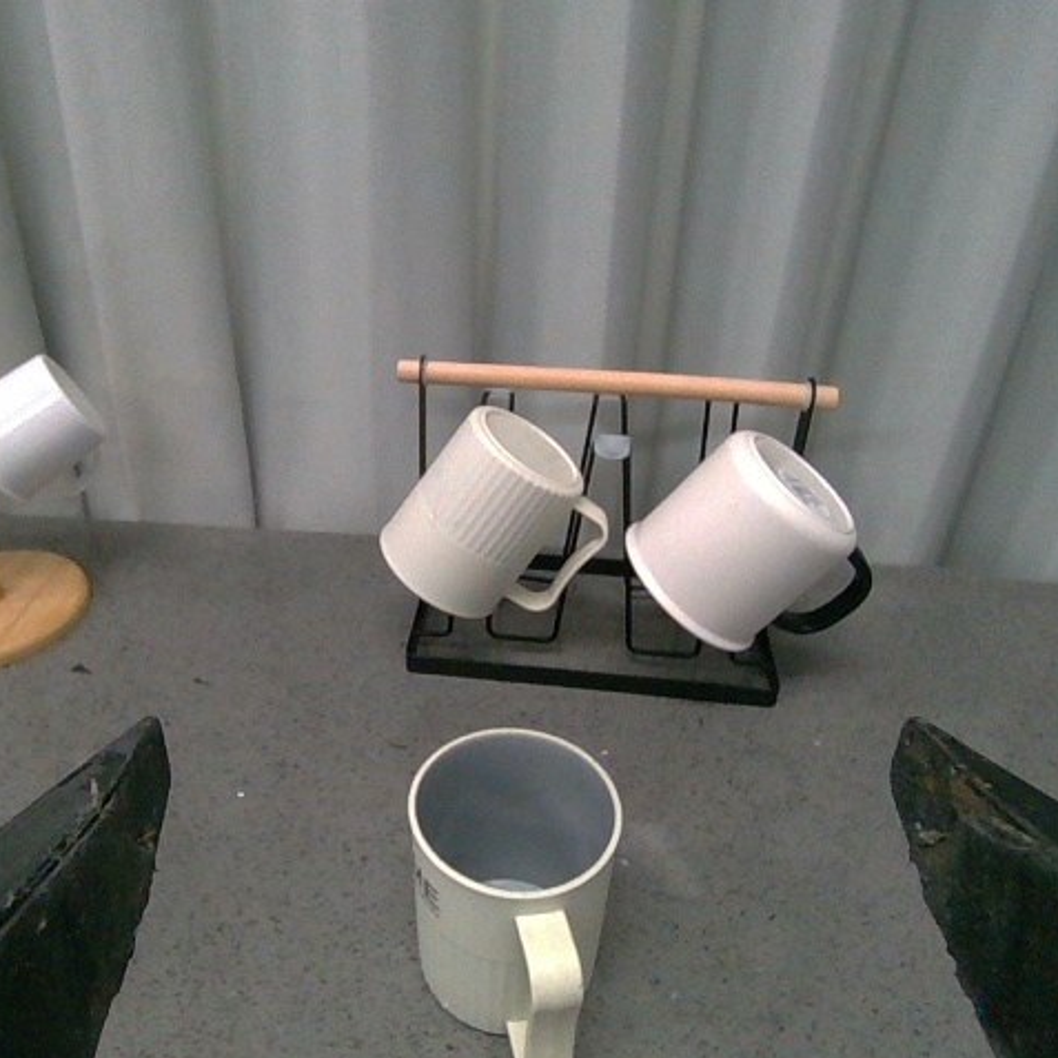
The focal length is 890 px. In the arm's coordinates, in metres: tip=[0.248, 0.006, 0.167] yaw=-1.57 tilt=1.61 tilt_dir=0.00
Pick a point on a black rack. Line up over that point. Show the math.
Black rack: pixel (588, 673)
Where the gripper would land: below the picture
Gap right in the picture ≈ 0.072 m
Gap up in the picture ≈ 0.354 m
Picture right, in the arm's axes = (cos(yaw), sin(yaw)) = (cos(-1.57), sin(-1.57)) = (0.001, -1.000)
Picture up, in the arm's axes = (-sin(yaw), cos(yaw)) = (1.000, 0.001)
Move = gap right * picture right + gap up * picture up = 0.072 * (0.001, -1.000) + 0.354 * (1.000, 0.001) = (0.354, -0.072) m
Goal = tip + move = (0.248, 0.006) + (0.354, -0.072) = (0.602, -0.066) m
Length of the move = sqrt(0.354^2 + (-0.072)^2) = 0.361 m
Lined up already (within 0.02 m)? 0.361 >= 0.02, so no
